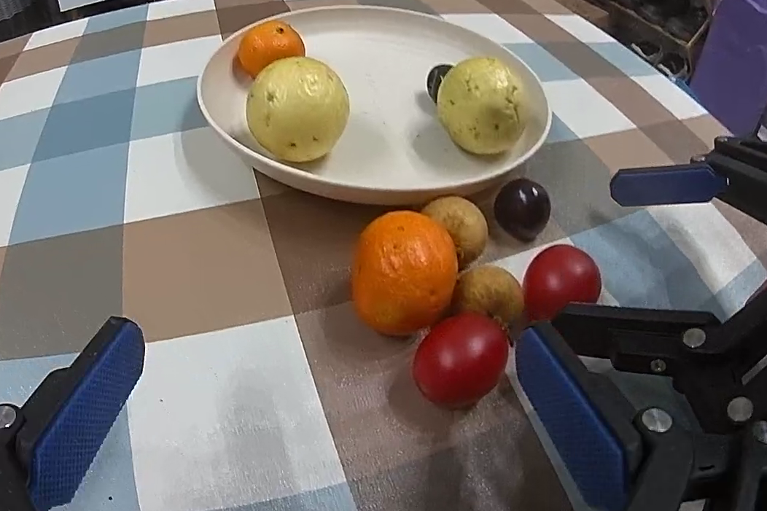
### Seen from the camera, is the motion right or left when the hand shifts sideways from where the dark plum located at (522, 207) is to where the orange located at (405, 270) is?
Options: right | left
left

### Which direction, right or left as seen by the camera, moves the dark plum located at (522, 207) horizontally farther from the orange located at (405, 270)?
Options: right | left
right

